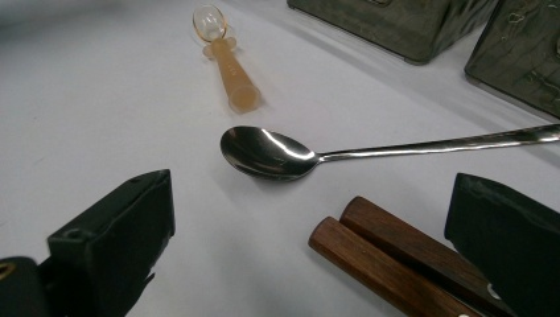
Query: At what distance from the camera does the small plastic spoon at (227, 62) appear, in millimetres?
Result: Approximately 201 millimetres.
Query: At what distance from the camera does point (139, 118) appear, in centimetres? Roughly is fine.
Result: 19 centimetres or so.
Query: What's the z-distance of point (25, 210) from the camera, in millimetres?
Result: The depth is 155 millimetres.
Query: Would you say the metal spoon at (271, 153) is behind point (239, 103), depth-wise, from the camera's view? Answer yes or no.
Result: No
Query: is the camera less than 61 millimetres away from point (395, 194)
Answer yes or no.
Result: No
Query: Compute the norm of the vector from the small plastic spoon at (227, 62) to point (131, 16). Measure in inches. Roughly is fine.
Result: My estimate is 7 inches.
